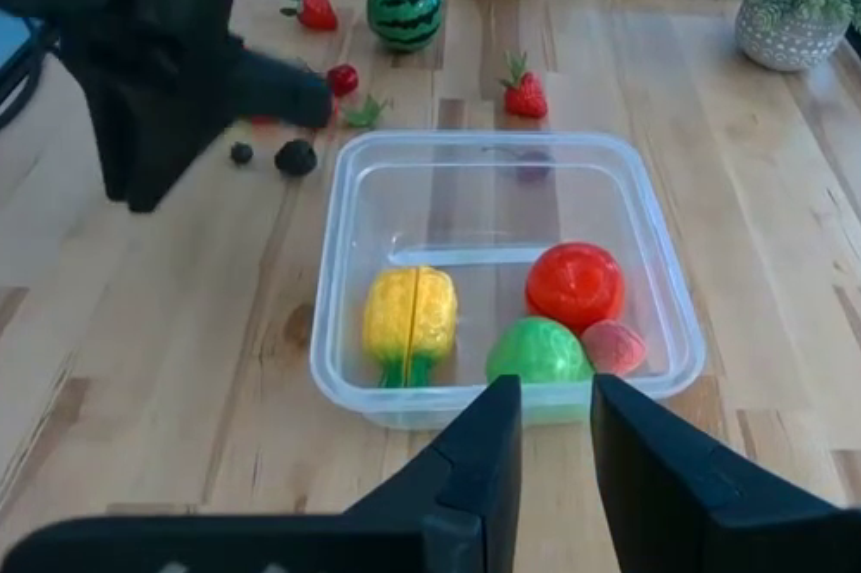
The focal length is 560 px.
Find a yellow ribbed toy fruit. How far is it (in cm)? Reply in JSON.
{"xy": [409, 314], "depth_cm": 27.1}
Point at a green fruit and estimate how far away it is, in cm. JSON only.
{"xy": [406, 18], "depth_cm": 42.8}
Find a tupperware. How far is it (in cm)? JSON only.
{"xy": [456, 202], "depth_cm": 34.5}
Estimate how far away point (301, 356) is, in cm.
29.0
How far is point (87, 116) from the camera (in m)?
0.380
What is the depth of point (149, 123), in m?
0.253
